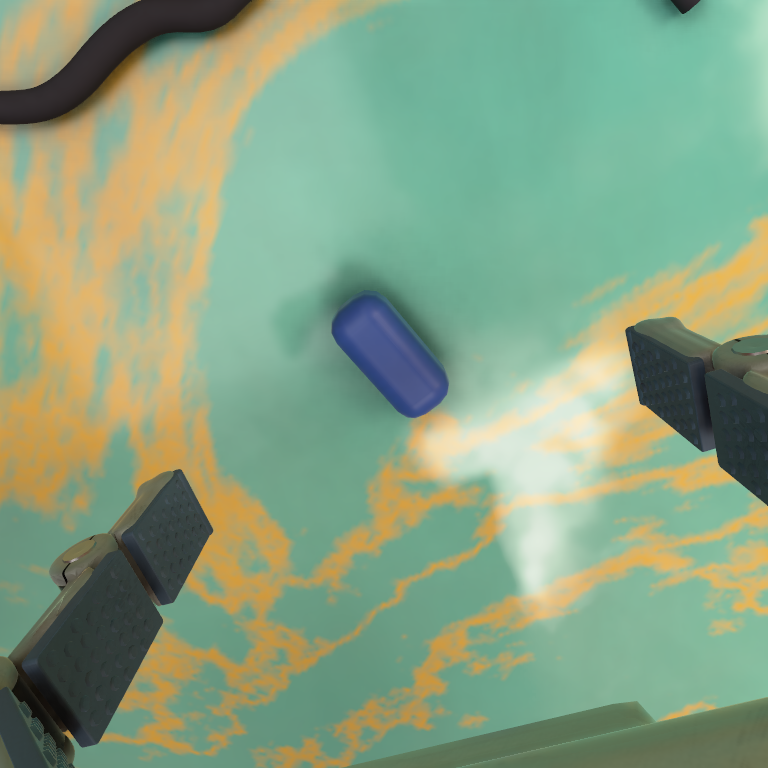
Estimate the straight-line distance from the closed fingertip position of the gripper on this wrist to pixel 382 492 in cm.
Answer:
12.3

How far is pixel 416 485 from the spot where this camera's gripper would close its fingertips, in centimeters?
12.1

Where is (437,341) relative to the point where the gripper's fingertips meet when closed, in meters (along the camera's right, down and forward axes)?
(0.019, -0.035, 0.088)

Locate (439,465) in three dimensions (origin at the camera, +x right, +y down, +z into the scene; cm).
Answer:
(2.8, 4.1, 28.0)

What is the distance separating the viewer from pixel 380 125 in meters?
0.225

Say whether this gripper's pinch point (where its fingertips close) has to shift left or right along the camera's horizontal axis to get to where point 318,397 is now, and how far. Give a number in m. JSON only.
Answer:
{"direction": "left", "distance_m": 0.038}

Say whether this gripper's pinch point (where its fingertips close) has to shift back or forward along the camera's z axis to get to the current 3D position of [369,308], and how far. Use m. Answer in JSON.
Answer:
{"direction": "forward", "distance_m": 0.056}

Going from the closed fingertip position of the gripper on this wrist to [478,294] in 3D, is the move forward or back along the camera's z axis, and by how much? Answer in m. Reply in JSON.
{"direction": "forward", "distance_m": 0.080}

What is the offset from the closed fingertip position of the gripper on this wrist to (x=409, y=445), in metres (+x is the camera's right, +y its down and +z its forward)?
(0.006, 0.015, 0.107)

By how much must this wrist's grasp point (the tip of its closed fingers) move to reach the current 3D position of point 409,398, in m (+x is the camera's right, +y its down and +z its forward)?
(0.005, -0.010, 0.067)

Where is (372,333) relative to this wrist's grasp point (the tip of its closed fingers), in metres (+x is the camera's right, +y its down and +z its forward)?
(-0.011, -0.036, 0.057)

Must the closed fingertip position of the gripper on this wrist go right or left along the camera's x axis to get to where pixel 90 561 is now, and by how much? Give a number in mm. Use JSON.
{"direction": "left", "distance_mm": 77}

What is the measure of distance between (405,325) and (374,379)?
26 millimetres

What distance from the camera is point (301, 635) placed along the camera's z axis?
320mm

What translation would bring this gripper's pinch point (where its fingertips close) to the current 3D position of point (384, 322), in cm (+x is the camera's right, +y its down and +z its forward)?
(-0.6, -4.1, 5.7)

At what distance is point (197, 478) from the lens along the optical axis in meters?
0.284

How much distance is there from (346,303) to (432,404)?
0.057 meters

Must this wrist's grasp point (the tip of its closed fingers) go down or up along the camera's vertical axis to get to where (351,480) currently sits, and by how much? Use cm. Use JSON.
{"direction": "down", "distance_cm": 3.3}

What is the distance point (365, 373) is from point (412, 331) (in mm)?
27

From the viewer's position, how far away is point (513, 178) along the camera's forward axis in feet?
0.761
